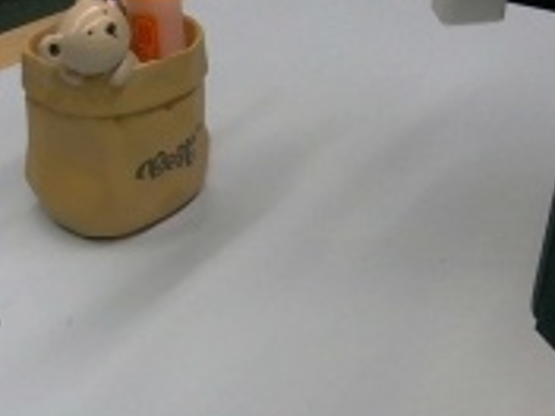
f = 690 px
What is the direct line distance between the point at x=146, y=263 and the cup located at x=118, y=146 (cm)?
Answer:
5.1
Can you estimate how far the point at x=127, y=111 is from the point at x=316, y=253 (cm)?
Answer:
10.0
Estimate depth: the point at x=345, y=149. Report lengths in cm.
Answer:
37.2
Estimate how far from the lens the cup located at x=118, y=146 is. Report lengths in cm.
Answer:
27.3
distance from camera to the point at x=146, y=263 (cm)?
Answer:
28.7
